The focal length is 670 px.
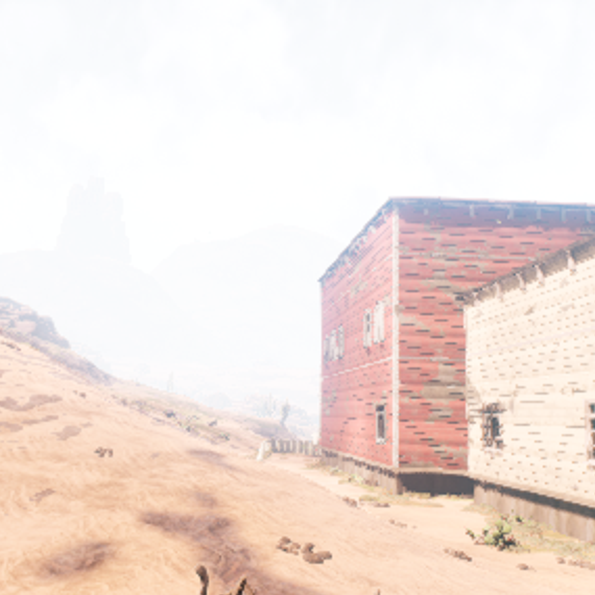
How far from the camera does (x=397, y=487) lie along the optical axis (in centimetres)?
2492

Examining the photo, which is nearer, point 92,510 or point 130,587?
point 130,587

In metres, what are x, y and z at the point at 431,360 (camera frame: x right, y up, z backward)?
(4.83, -2.39, -25.80)

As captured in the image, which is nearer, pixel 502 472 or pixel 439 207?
pixel 502 472

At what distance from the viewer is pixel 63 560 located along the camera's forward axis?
26.5 feet

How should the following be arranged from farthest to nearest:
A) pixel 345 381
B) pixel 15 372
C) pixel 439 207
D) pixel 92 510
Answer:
pixel 345 381 > pixel 439 207 > pixel 15 372 > pixel 92 510

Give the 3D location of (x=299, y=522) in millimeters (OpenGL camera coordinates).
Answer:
(-19, -3715, -11002)

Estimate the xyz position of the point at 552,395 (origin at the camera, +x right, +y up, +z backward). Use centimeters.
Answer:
(657, -262, -1860)

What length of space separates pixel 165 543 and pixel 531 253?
21473mm

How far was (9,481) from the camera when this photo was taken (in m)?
10.2

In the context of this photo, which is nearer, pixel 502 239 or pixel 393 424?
pixel 393 424

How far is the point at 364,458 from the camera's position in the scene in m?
29.4

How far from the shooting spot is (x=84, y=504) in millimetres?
9860

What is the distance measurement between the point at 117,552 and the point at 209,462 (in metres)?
4.82

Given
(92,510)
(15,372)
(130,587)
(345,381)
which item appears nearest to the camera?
(130,587)

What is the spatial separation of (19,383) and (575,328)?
44.5 feet

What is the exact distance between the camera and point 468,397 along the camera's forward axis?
24.1 metres

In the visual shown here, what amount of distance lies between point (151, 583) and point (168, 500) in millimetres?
2864

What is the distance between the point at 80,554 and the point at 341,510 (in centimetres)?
559

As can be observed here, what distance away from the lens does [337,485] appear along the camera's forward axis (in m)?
27.4

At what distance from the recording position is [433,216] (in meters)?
26.8

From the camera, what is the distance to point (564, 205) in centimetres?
2733

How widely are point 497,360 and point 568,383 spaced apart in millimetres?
4162
